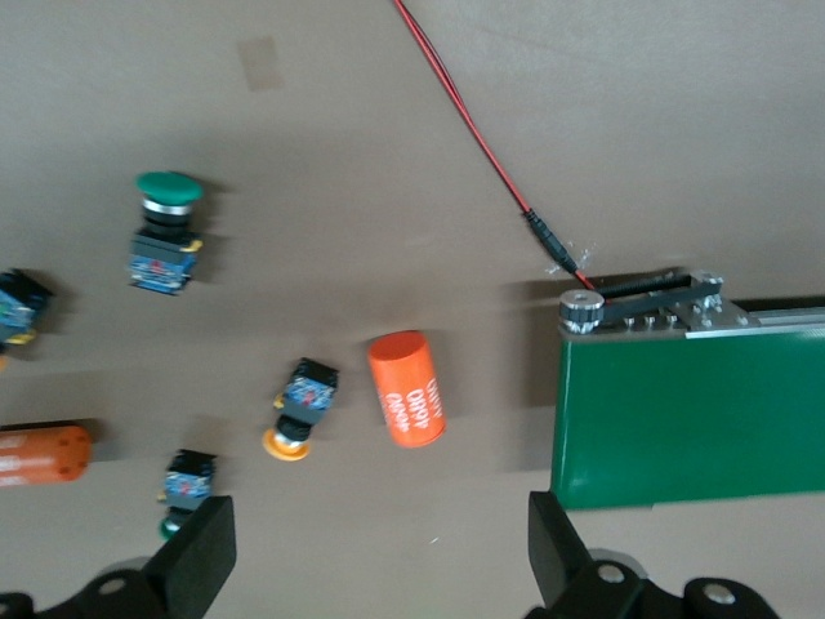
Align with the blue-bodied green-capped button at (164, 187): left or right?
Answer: left
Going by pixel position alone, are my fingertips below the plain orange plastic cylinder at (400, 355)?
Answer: yes
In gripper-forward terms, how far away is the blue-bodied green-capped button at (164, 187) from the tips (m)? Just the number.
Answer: 0.169
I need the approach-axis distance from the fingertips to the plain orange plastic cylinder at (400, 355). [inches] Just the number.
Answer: 8.0
